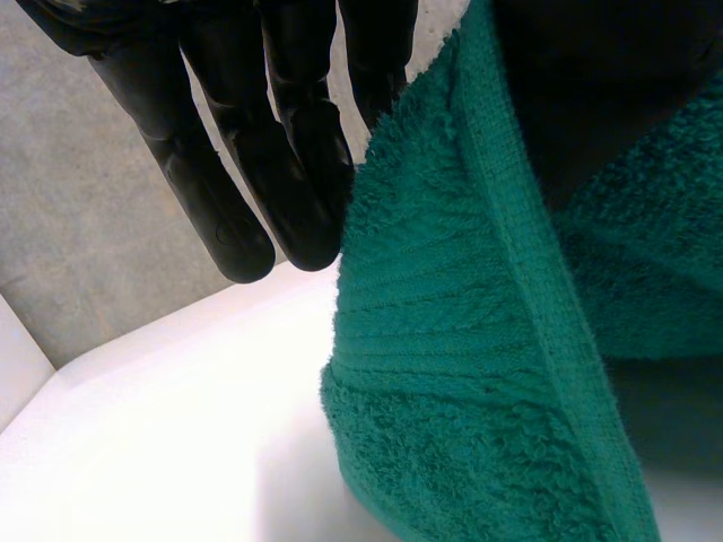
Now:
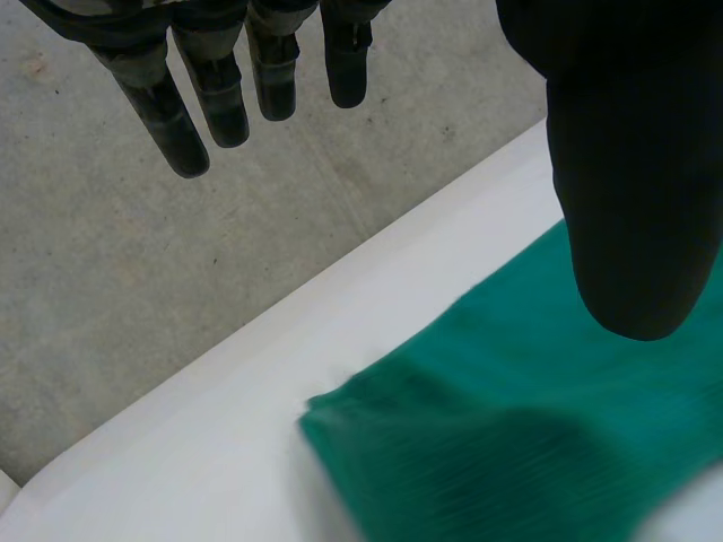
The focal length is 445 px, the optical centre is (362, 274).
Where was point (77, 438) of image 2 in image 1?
[106, 340]
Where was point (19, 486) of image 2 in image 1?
[55, 368]
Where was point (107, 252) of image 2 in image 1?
[156, 183]
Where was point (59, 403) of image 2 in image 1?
[95, 307]
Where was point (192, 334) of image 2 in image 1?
[217, 270]
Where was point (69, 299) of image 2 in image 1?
[117, 219]
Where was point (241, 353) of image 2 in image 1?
[257, 295]
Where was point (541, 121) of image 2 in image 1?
hidden
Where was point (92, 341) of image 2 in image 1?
[130, 259]
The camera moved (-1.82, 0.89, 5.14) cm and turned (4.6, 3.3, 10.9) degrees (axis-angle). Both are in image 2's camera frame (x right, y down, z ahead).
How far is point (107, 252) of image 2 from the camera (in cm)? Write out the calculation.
Same point in image 1: (156, 183)
Lens distortion: small
Without the rotation = (156, 183) rotated by (-4.6, -3.3, -10.9) degrees = (116, 261)
Disparity in x = 116 - 107 = 9 px, too small to triangulate
Estimated depth ≈ 57.2 cm
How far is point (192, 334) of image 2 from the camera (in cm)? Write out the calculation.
Same point in image 1: (217, 270)
Lens distortion: small
Without the rotation = (217, 270) rotated by (-4.6, -3.3, -10.9) degrees = (193, 337)
Disparity in y = 337 - 334 = 3 px, too small to triangulate
Estimated depth ≈ 62.0 cm
